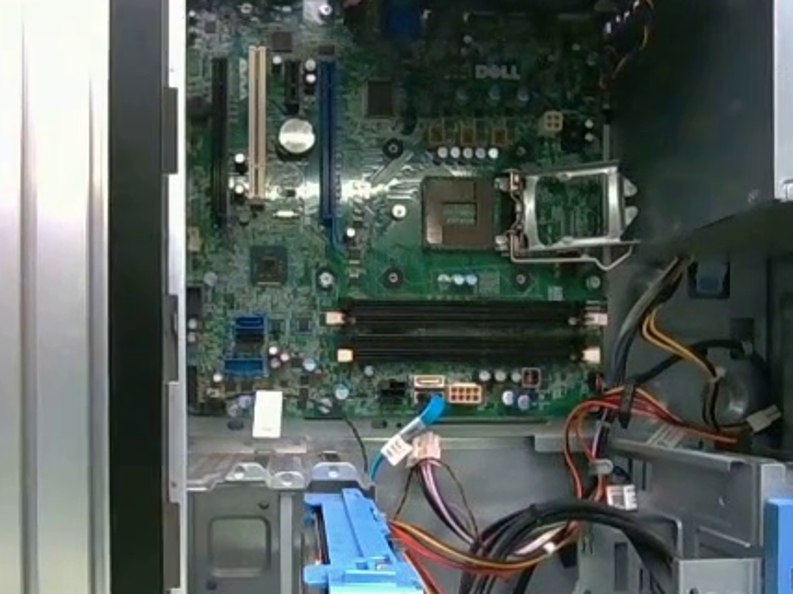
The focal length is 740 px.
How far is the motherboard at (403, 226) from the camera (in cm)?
41.8
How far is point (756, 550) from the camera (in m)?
0.289
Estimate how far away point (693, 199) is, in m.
0.349
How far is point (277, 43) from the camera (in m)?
0.417
